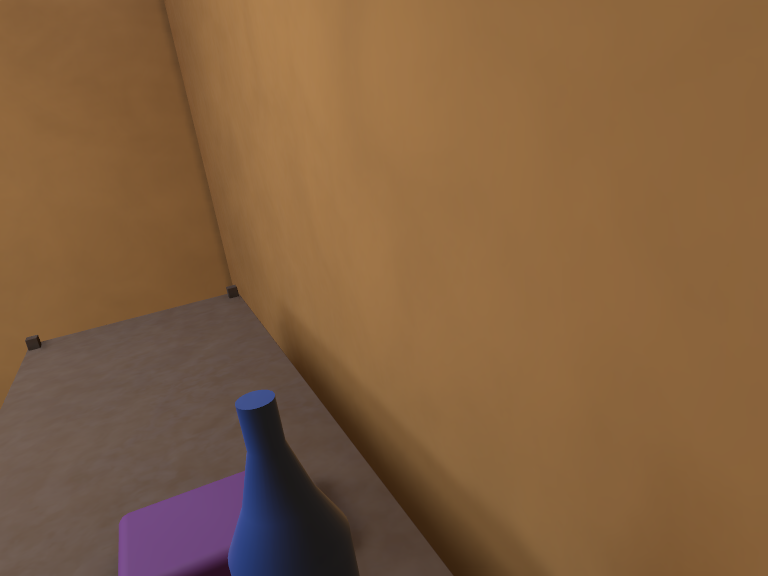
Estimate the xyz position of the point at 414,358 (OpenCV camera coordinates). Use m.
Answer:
(0.048, 0.112, 0.926)

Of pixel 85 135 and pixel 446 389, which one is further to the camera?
pixel 85 135

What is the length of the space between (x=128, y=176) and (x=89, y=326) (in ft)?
2.487

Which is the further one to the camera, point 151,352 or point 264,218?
point 264,218

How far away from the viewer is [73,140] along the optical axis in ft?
8.732

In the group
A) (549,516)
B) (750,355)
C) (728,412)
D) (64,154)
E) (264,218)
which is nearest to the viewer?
(750,355)

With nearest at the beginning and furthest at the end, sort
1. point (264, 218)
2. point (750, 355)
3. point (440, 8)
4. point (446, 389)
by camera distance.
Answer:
point (750, 355)
point (440, 8)
point (446, 389)
point (264, 218)

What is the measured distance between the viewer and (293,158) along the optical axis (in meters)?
1.290

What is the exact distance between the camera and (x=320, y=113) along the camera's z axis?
40.98 inches

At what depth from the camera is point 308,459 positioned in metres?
0.907

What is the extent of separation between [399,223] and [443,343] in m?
0.183

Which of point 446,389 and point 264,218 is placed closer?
point 446,389

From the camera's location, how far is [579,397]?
0.555 metres

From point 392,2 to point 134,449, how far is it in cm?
82.8

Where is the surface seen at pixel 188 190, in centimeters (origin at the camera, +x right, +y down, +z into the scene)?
(-97.1, -48.4, 290.5)

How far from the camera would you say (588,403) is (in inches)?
21.44

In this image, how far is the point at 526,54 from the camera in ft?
1.638

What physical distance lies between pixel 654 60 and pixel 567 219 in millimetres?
152

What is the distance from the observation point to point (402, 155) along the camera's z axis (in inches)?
30.53

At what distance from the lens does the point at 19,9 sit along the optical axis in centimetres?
247.7

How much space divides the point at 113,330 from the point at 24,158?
55.80 inches

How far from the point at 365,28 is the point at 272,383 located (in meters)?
0.705

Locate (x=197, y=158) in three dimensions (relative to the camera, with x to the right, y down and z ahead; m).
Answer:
(-0.921, -0.640, 2.889)
